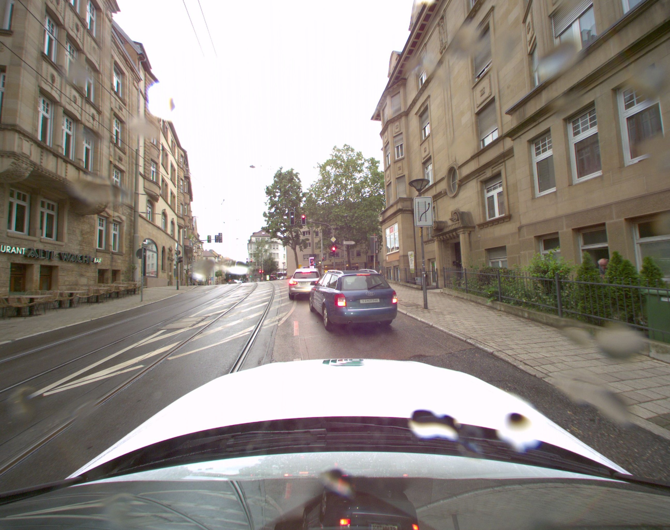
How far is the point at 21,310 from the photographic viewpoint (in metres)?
9.76

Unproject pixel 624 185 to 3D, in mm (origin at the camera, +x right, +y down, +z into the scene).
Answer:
(6726, -1818, 5921)

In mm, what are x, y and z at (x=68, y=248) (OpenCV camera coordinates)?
(-13444, -759, 12424)

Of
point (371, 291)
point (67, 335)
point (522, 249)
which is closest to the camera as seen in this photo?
point (371, 291)

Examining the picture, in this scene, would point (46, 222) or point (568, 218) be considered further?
point (46, 222)

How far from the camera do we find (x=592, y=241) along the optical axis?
276 inches

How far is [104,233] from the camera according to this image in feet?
51.2

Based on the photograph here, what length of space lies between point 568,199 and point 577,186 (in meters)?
0.40

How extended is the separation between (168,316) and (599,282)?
11.6m

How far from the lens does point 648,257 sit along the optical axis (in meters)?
5.70

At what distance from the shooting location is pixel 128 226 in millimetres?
17834

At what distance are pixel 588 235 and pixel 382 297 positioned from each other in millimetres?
6421

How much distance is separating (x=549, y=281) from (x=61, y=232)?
1971 centimetres

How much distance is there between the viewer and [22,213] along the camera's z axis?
10642mm

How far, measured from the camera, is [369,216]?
42.9 metres

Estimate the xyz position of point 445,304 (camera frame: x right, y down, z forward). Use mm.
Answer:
(3733, 1414, 8864)

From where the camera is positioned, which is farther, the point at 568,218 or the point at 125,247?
the point at 125,247

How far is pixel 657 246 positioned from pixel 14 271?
20234 mm

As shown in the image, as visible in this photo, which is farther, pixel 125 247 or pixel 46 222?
pixel 125 247

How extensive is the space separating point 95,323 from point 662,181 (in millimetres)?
15851

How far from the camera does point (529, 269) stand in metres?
6.54

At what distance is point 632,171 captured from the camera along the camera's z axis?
19.0 feet

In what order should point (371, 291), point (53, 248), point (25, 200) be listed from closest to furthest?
point (371, 291), point (25, 200), point (53, 248)
